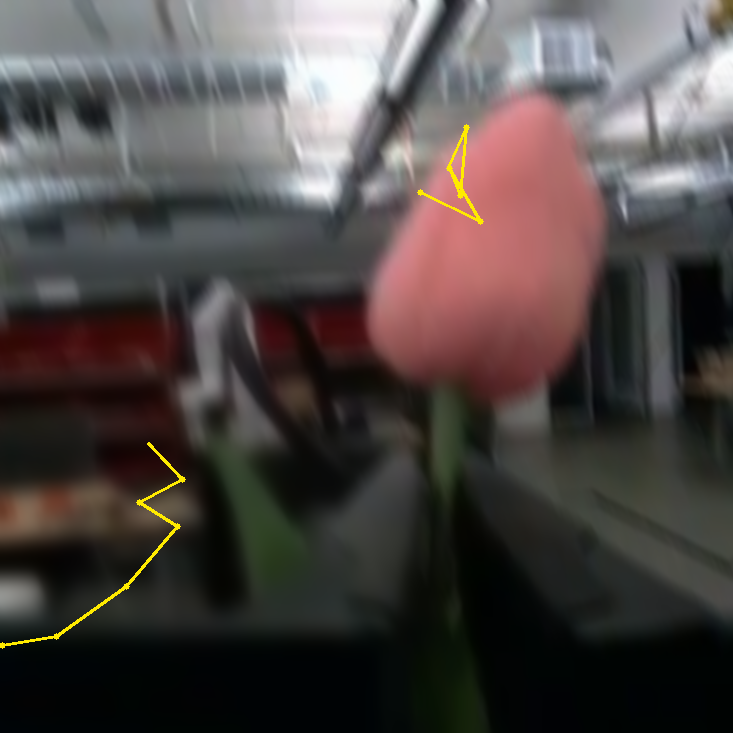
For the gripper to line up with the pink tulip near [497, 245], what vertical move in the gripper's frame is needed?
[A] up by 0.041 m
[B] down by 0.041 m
A
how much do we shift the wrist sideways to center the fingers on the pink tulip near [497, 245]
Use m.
right by 0.006 m
